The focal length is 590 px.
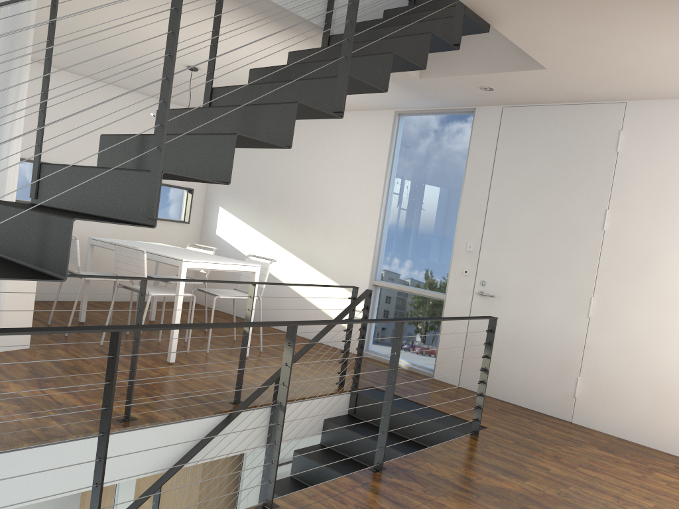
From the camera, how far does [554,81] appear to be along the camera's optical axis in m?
3.71

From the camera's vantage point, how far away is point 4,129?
111 inches

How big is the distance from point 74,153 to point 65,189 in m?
4.01

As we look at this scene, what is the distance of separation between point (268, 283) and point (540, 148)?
2.26 meters

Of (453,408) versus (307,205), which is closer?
(453,408)

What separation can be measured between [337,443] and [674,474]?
195 cm

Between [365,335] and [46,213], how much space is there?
2.61 meters

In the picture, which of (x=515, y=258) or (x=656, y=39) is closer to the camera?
(x=656, y=39)

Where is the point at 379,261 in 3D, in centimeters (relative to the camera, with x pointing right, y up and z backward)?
(36, 8, -526)

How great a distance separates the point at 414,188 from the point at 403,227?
35cm

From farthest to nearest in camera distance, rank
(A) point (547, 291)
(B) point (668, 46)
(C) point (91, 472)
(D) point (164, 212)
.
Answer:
(D) point (164, 212), (A) point (547, 291), (B) point (668, 46), (C) point (91, 472)

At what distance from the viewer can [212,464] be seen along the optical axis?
172 inches

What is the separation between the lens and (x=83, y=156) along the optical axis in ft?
19.0

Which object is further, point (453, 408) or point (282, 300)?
point (282, 300)

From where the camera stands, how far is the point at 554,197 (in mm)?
4185

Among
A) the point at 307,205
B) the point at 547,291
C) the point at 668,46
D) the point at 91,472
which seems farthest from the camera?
the point at 307,205

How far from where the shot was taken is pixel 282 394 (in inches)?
85.7

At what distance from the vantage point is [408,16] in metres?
3.29

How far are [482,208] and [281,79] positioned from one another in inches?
88.1

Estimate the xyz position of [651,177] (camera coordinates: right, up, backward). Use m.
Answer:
(2.01, 0.60, -3.78)

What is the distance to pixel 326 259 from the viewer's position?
18.4 ft

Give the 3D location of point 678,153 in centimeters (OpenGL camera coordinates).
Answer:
(212, 73, -369)

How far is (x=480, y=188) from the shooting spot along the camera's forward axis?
457 centimetres
